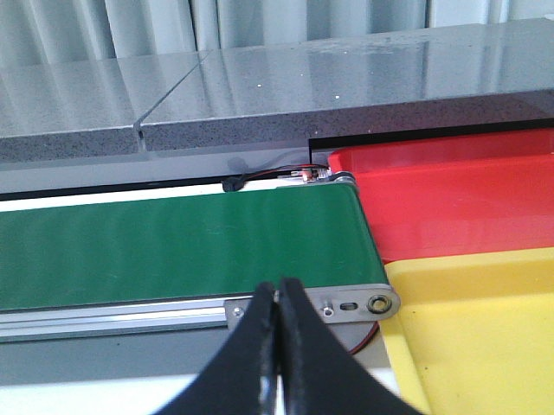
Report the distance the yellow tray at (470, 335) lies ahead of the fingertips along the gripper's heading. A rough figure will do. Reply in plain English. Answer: About 7 inches.
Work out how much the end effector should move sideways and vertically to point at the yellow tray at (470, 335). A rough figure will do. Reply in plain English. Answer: 6 inches to the right and 5 inches down, roughly.
